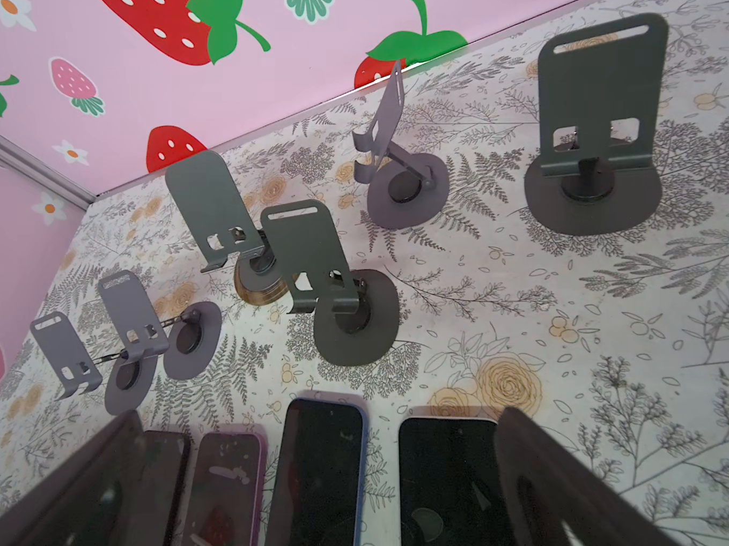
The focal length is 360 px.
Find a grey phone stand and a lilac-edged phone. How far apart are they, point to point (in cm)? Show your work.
Grey phone stand: at (352, 299), depth: about 26.6 cm
Lilac-edged phone: at (224, 507), depth: about 28.8 cm
Offset across the image: about 18.9 cm
Depth offset = 28.8 - 26.6 = 2.2 cm
Distance = sqrt(offset across the image^2 + depth offset^2) = sqrt(18.9^2 + 2.2^2) = 19.0 cm
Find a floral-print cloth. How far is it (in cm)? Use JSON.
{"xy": [660, 337], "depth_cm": 21.5}
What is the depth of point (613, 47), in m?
0.197
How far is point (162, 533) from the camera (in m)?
0.306
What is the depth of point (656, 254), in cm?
23.5
